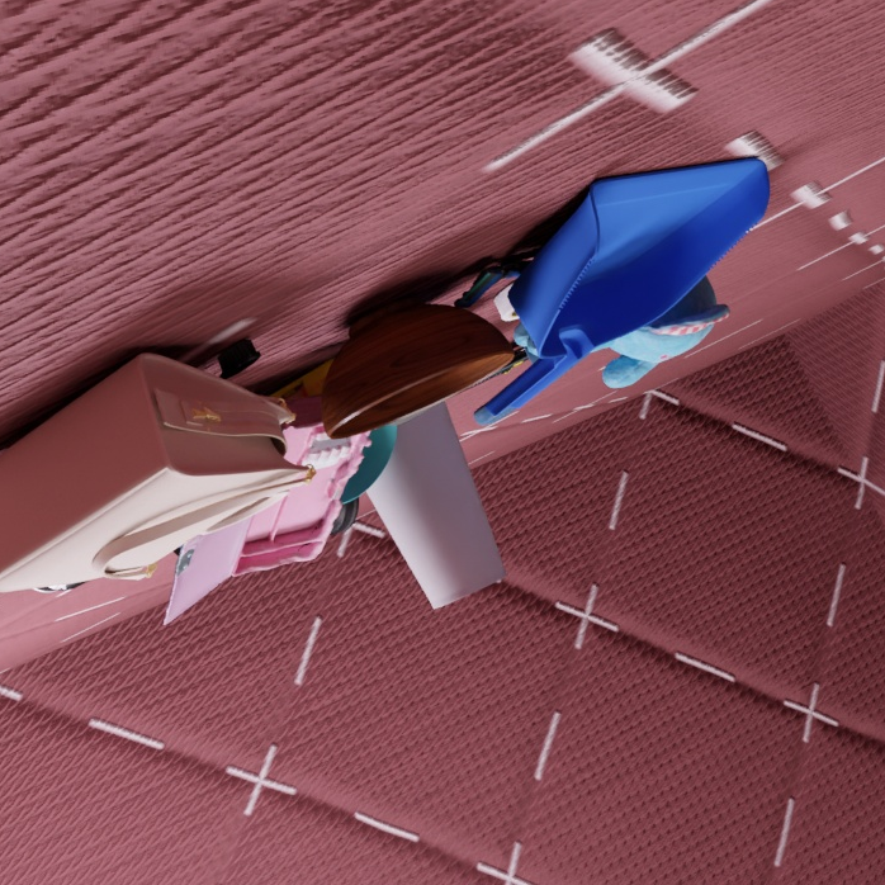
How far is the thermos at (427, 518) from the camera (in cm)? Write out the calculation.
Opposite edges: (401, 422), (465, 597)
True size parallel to the image plane ≈ 18.7 cm
Size in pixels = √((465 - 401)² + (597 - 422)²) = 186 px
Focal length ≈ 1160 px
Depth = focal length × true size / size in pixels = 1160 × 18.7 / 186 = 116.6 cm
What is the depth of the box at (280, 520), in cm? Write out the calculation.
Opposite edges: (333, 438), (167, 623)
True size parallel to the image plane ≈ 20.7 cm
Size in pixels = √((333 - 167)² + (623 - 438)²) = 249 px
Depth = focal length × true size / size in pixels = 1160 × 20.7 / 249 = 96.4 cm
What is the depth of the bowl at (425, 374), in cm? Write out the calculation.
Opposite edges: (323, 425), (508, 340)
True size parallel to the image plane ≈ 14.8 cm
Size in pixels = √((508 - 323)² + (425 - 340)²) = 204 px
Depth = focal length × true size / size in pixels = 1160 × 14.8 / 204 = 84.2 cm
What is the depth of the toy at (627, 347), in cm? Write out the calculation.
Opposite edges: (502, 319), (728, 309)
True size parallel to the image plane ≈ 20.3 cm
Size in pixels = √((728 - 502)² + (319 - 309)²) = 226 px
Depth = focal length × true size / size in pixels = 1160 × 20.3 / 226 = 104.2 cm
